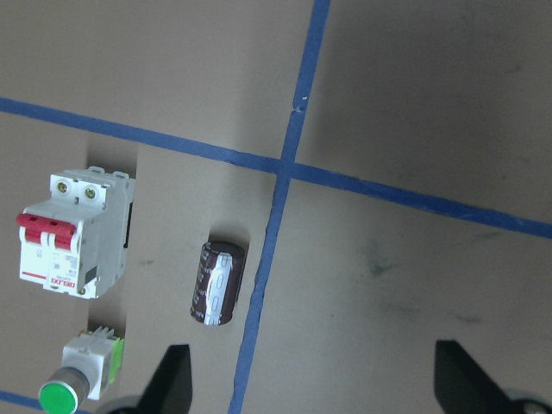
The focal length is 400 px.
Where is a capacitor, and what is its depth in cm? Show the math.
Pixel: (222, 259)
Opposite edges: (210, 324), (225, 242)
Size in the image = sqrt((225 - 210)^2 + (324 - 242)^2) = 83 px
Real size ≈ 5.6 cm
Distance = focal length * real size / size in the image = 400 * 5.6 / 83 = 27.0 cm
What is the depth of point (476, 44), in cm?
25.0
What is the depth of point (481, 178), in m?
0.267
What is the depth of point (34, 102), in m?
0.279
